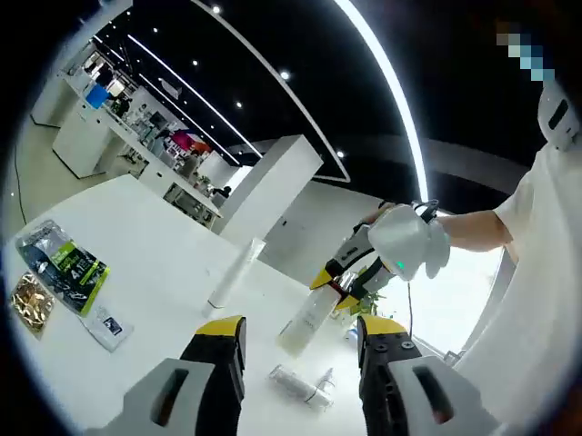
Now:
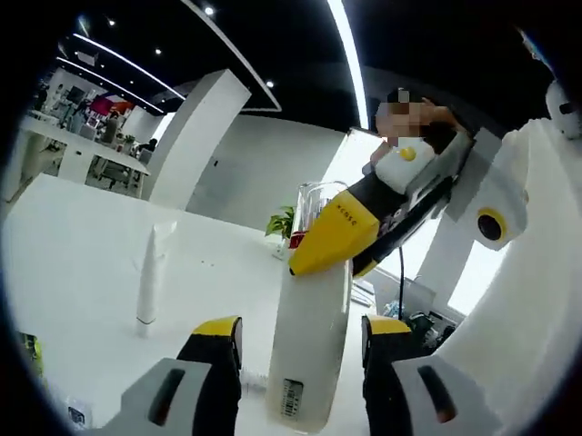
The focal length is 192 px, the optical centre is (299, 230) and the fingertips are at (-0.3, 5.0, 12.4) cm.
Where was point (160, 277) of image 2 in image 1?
[238, 281]
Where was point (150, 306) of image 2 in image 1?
[225, 294]
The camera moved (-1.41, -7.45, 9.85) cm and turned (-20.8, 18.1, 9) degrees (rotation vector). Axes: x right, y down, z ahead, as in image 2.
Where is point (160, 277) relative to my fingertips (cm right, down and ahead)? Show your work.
Same point in image 1: (238, 281)
Lens distortion: too large to triangulate
Depth ≈ 19.9 cm
Right of the camera ≈ -18.3 cm
Down from the camera ≈ 6.2 cm
Offset = (right, down, depth) − fingertips = (-18.3, 6.2, 19.9) − (-0.3, 5.0, 12.4) = (-18.0, 1.2, 7.5) cm
Between the fingers? no
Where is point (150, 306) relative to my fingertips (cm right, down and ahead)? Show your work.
Same point in image 1: (225, 294)
Lens distortion: too large to triangulate
Depth ≈ 18.6 cm
Right of the camera ≈ -20.2 cm
Down from the camera ≈ 10.3 cm
Offset = (right, down, depth) − fingertips = (-20.2, 10.3, 18.6) − (-0.3, 5.0, 12.4) = (-19.9, 5.3, 6.2) cm
Between the fingers? no
